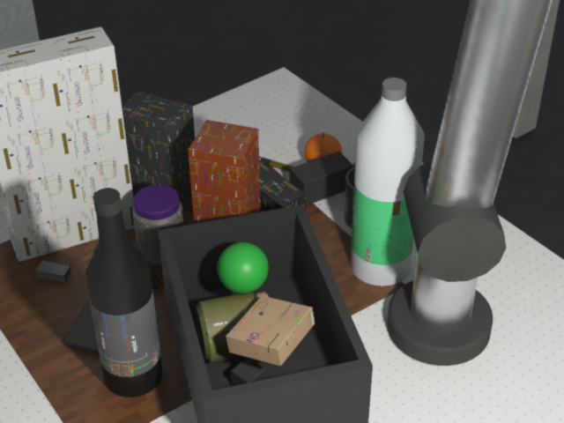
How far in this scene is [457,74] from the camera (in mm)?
1138

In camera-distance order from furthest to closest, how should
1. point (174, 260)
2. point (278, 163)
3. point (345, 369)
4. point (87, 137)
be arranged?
1. point (278, 163)
2. point (87, 137)
3. point (174, 260)
4. point (345, 369)

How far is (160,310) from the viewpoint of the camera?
4.724 ft

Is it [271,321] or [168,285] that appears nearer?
[271,321]

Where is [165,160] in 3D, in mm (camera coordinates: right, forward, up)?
(-171, 1523, 74)

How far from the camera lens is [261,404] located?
1.20 metres

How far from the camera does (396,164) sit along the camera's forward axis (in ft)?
4.38

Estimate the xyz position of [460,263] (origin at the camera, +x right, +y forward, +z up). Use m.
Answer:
(0.215, 1.254, -0.062)

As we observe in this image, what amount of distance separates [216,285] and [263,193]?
0.19m

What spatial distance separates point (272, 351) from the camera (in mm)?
1229

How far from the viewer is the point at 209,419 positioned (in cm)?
118.9

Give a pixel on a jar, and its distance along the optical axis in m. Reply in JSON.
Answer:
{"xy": [154, 217], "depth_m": 1.447}

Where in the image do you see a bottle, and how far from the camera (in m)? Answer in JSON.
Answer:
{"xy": [383, 188], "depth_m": 1.360}

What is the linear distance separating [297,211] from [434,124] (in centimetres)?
146.4

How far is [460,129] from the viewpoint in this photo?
3.807 ft

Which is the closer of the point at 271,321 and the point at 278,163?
the point at 271,321

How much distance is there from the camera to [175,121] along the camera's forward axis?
149.1 cm

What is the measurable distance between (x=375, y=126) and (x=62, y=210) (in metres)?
0.48

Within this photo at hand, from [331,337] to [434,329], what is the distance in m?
0.14
